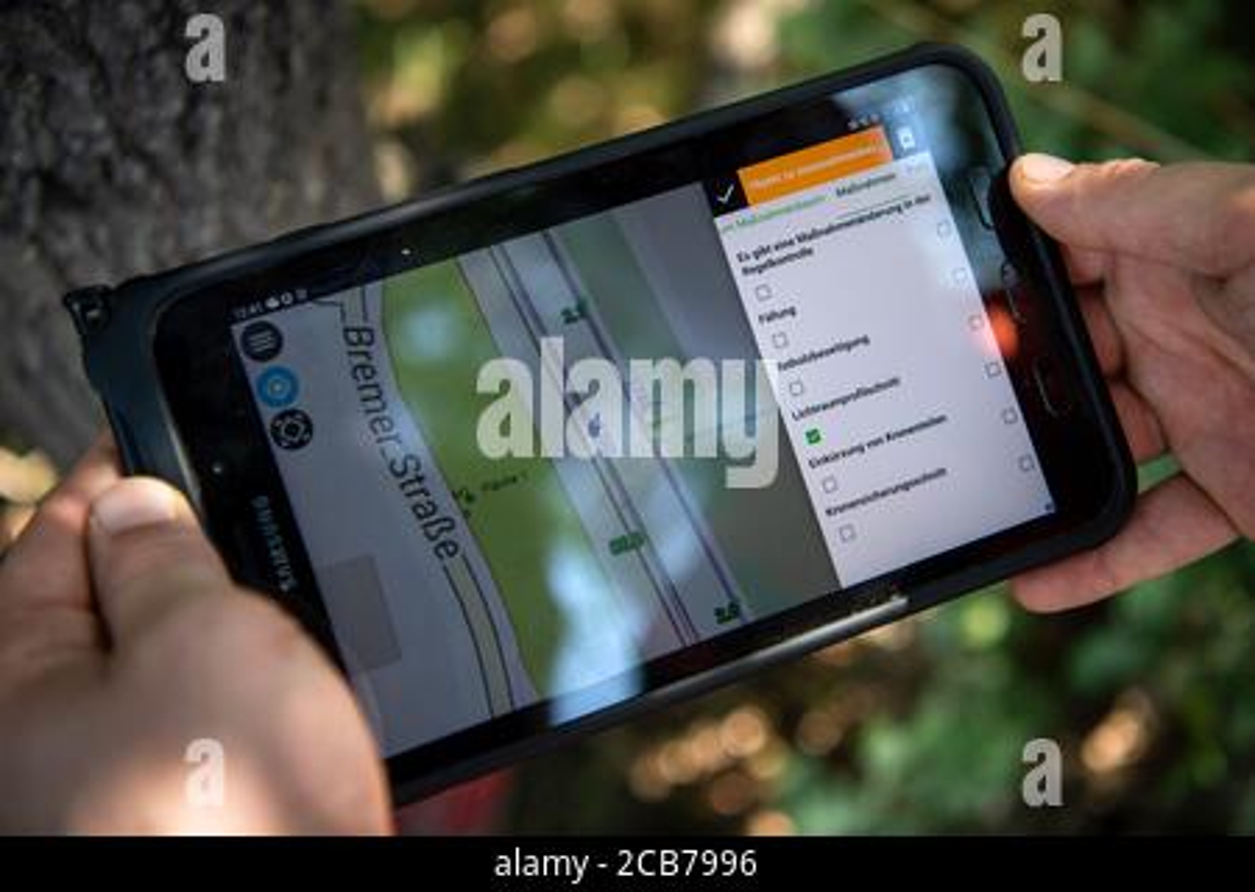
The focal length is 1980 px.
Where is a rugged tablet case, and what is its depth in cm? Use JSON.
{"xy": [165, 455], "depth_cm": 41.8}
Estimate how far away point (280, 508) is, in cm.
42.8
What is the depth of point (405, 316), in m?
0.439
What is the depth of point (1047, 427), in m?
0.472
